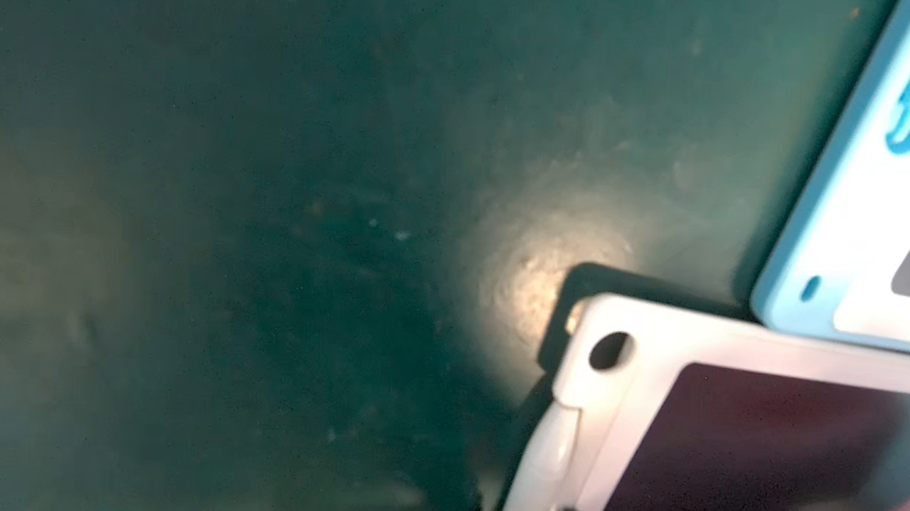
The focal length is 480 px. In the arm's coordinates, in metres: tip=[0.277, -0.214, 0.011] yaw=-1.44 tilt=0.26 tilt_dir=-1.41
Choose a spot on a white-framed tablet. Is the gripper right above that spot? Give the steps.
White-framed tablet: at (734, 452)
Where the gripper would land: (525, 486)
Error right in the image ≈ 0.043 m
Error up in the image ≈ 0.003 m
Image right, in the arm's axes = (cos(yaw), sin(yaw)) = (cos(-1.44), sin(-1.44)) = (0.130, -0.991)
Image up, in the arm's axes = (-sin(yaw), cos(yaw)) = (0.991, 0.130)
Move = error right × image right + error up × image up = 0.043 × (0.130, -0.991) + 0.003 × (0.991, 0.130) = (0.009, -0.042) m
Goal = tip + move = (0.277, -0.214) + (0.009, -0.042) = (0.286, -0.256) m
Distance to move = √(0.009² + (-0.042)²) = 0.043 m
Lined up (within 0.02 m)? 0.043 ≥ 0.02, so no
